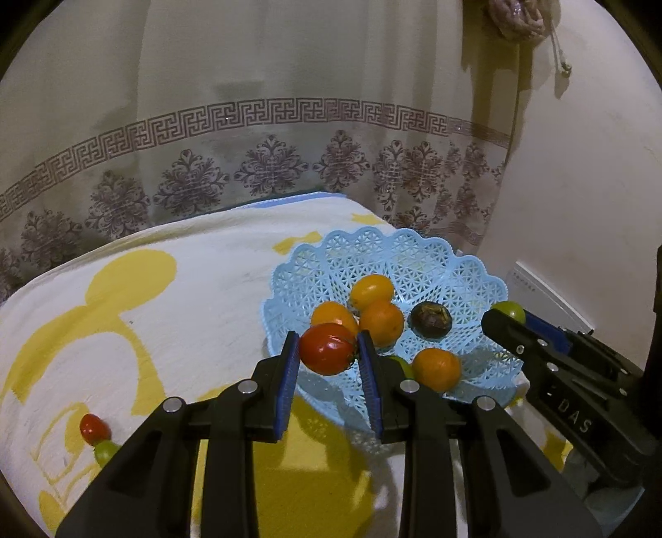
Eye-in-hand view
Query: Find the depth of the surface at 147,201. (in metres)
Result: around 0.360 metres
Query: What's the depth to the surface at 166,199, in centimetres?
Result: around 37.4 centimetres
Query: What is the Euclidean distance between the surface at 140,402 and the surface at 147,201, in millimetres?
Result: around 355 millimetres
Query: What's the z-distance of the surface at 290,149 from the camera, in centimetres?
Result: around 44.2 centimetres
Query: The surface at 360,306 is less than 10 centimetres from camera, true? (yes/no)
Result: no
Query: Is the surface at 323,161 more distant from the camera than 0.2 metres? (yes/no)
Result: yes
